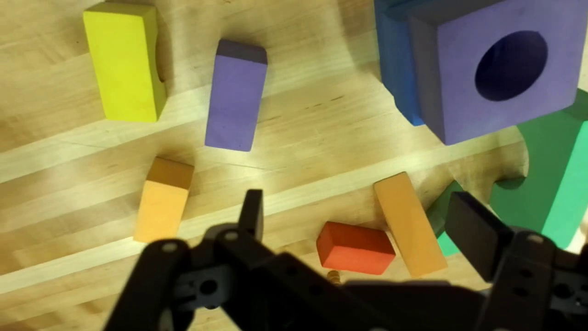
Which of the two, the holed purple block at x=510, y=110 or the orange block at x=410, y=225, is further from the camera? That's the orange block.
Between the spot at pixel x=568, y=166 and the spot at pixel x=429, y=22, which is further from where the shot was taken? The spot at pixel x=568, y=166 lies farther out.
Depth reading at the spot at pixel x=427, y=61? Its depth is about 18.3 centimeters.
